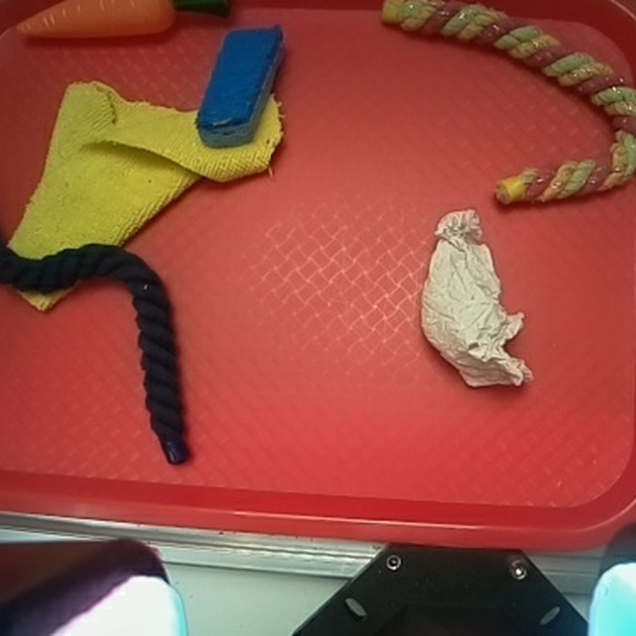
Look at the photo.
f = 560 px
> Consider the toy carrot. Is the crumpled white wad to its right or its left in the image?
right
> If the robot picked up the toy carrot, would it need to carry it left or right to reach the blue sponge?
right
> If the crumpled white wad stays put, which way does the red tray at (x=362, y=469) go to reach it, right or left?
right
> If the red tray at (x=362, y=469) were picked up and set down at the yellow cloth at (x=127, y=153), which way would it have moved across the image: left or right?
left
> With the yellow cloth at (x=127, y=153) as the fixed target, is the red tray at (x=362, y=469) moved down or up in the image?
up
> Which way, up or down in the image, would the toy carrot have to slide to end up at the red tray at (x=362, y=469)?
down
